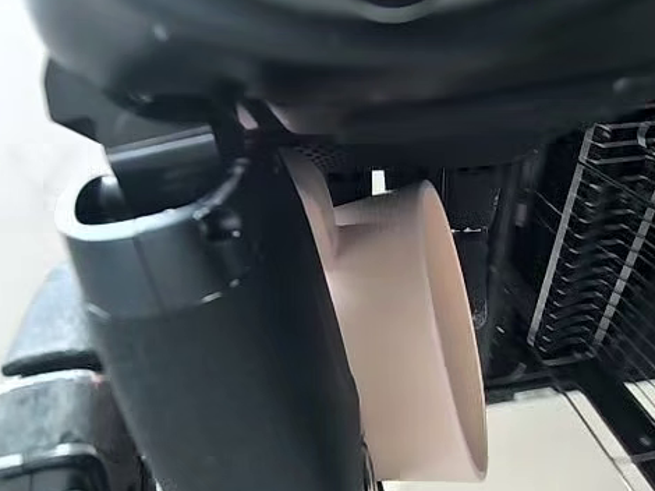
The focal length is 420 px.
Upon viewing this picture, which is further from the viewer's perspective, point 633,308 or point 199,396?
point 633,308

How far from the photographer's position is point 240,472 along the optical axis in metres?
0.07

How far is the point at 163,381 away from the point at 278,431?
2.1cm

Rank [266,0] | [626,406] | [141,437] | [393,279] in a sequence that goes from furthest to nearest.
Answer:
1. [626,406]
2. [393,279]
3. [141,437]
4. [266,0]

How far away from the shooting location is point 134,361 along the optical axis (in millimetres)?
66

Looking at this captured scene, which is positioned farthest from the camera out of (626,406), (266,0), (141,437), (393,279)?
(626,406)

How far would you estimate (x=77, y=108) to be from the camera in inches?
2.60

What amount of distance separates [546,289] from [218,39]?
555 mm

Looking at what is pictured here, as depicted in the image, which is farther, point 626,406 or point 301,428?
point 626,406

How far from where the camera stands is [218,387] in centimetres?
6.6

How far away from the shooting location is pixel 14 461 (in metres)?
0.10

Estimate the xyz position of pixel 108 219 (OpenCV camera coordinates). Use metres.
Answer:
(-0.035, -0.004, 0.070)

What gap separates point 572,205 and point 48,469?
1.666 ft

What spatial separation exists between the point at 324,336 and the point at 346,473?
0.03 m

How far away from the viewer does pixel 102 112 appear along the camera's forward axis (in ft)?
0.21

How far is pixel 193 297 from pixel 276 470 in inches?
1.41

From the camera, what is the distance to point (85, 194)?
0.07m

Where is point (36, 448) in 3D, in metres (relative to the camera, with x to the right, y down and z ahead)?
(-0.066, 0.046, 0.098)

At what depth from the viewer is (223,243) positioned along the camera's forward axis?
0.202 ft

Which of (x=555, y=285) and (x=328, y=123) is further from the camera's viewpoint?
(x=555, y=285)

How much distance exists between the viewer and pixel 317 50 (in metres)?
0.05

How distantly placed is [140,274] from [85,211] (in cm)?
1.6

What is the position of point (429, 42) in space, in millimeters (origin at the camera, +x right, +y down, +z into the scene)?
(12, -24, 51)
